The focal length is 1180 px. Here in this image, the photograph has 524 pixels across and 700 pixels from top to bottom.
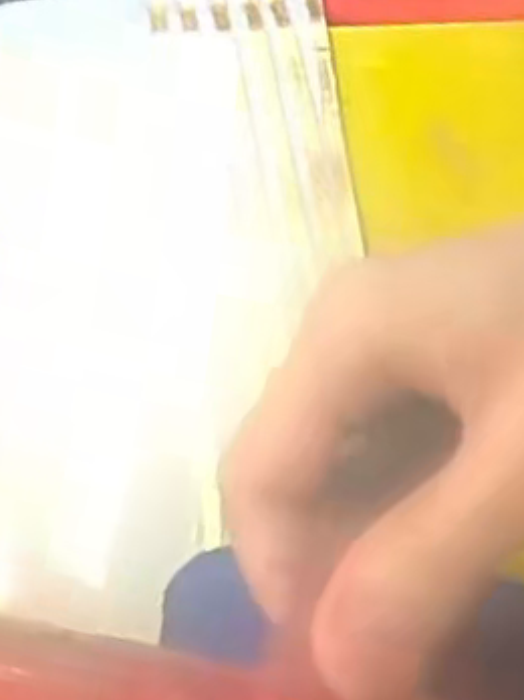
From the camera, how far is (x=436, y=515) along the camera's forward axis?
224 millimetres

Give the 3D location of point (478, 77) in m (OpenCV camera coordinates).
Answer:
(0.077, -0.097, 0.414)

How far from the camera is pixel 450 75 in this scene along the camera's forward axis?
0.415 meters

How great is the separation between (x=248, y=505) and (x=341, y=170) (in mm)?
189

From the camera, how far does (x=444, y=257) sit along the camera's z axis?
9.47 inches

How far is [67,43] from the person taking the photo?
45.2 cm

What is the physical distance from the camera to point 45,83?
1.467 ft

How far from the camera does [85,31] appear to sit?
17.89 inches

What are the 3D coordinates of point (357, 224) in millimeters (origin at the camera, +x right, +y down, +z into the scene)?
(33, -43, 399)

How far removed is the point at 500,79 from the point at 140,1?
14.6cm

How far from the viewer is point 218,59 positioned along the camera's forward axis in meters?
0.445

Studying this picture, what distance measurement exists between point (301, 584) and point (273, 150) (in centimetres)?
20.6

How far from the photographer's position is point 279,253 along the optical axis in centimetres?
40.1

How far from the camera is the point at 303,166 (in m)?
0.407

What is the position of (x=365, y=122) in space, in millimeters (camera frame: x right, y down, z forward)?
(37, -81, 414)
